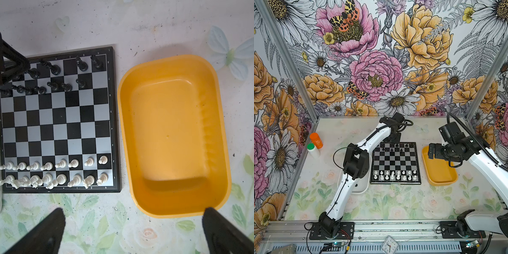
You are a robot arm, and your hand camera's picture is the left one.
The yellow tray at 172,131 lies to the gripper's right.
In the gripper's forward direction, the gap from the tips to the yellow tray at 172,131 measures 0.202 m.
